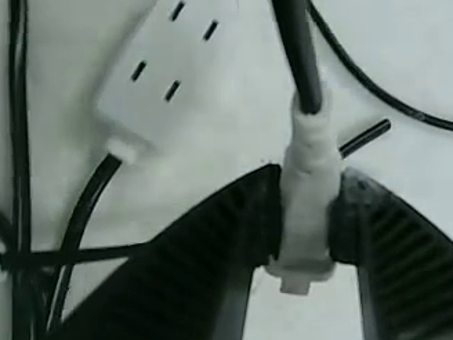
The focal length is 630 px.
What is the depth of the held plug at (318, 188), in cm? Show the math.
True size ≈ 1.2 cm
Endpoints: (280, 183), (339, 192)
Size in the image = sqrt((339 - 280)^2 + (192 - 183)^2) = 60 px
Distance = focal length * true size / size in the image = 630 * 1.2 / 60 = 12.6 cm
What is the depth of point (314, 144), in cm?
11.7
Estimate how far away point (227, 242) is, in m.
0.109
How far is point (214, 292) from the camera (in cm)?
9.7
